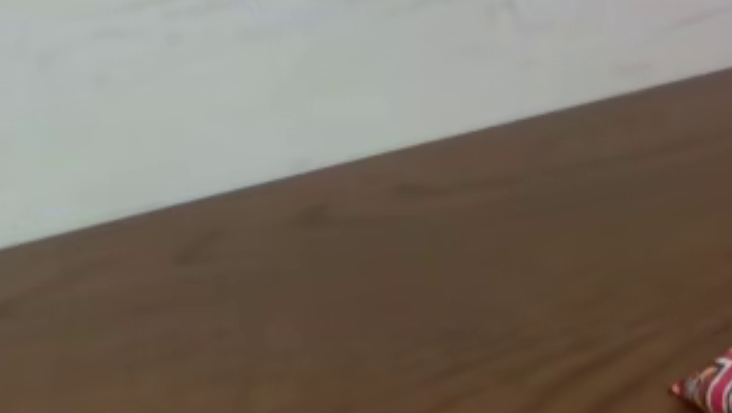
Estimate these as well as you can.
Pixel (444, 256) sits four hundred ninety millimetres from the camera.
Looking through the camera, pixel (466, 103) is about six hundred forty-six millimetres away.
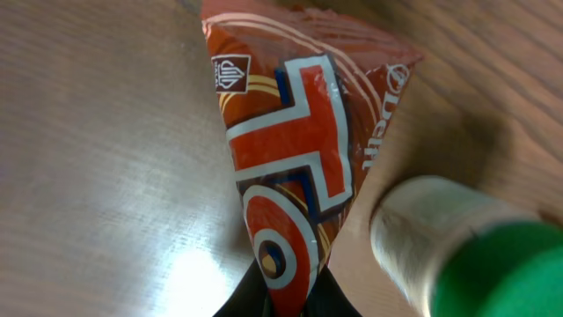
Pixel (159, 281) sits one hundred sixty-three millimetres from the camera.
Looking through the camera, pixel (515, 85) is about one hundred sixty-eight millimetres away.
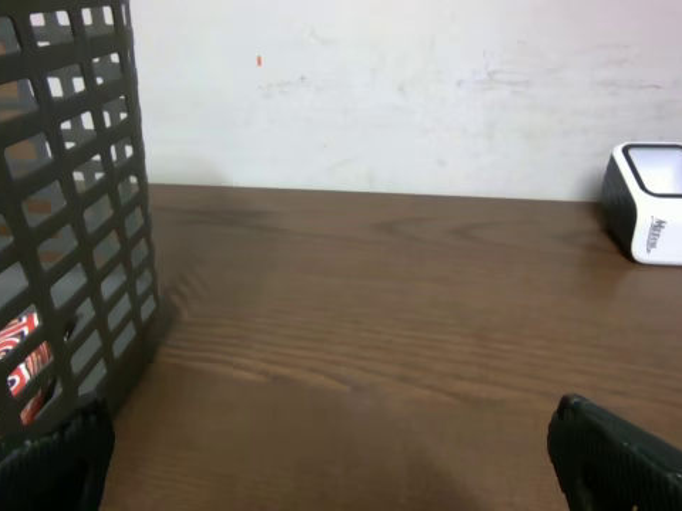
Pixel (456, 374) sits three hundred thirty-eight millimetres from the camera.
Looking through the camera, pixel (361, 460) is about two hundred seventy-eight millimetres away.
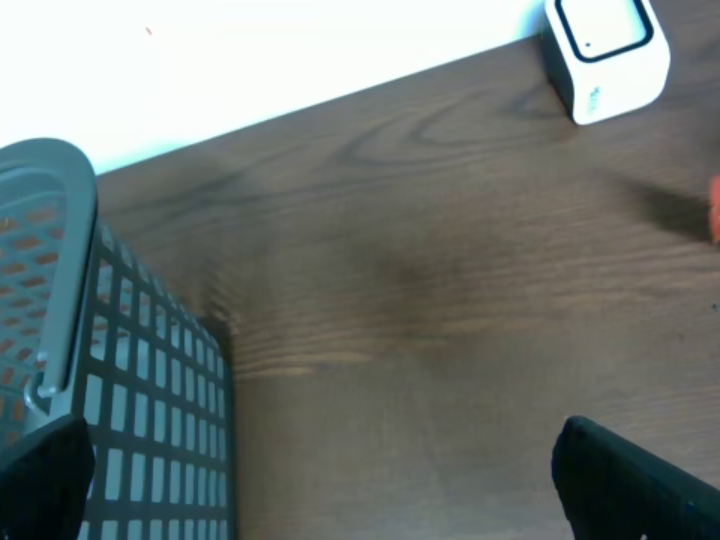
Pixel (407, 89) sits six hundred twenty-three millimetres from the camera.
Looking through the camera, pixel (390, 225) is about five hundred forty-two millimetres away.
